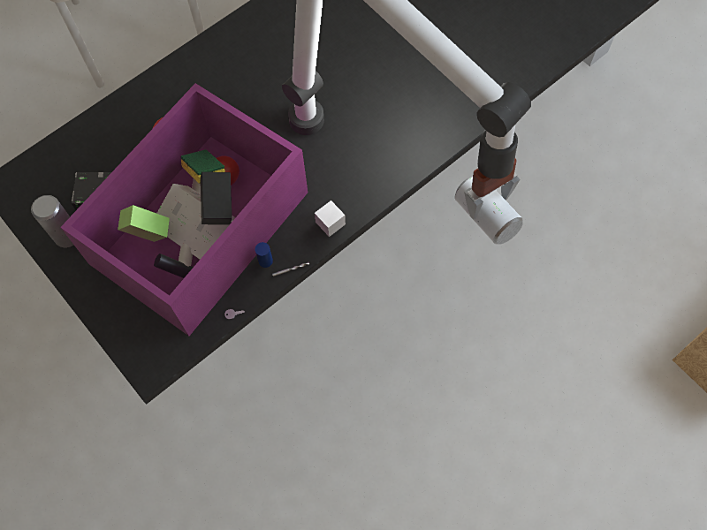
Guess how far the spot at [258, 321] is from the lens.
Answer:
8.4 feet
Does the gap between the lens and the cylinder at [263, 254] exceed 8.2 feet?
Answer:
Nope
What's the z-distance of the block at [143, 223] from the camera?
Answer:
5.1 feet
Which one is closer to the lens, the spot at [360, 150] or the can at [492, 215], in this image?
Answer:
The can at [492, 215]
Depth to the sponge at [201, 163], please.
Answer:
5.4 feet
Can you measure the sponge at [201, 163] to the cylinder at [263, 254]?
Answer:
0.7 feet
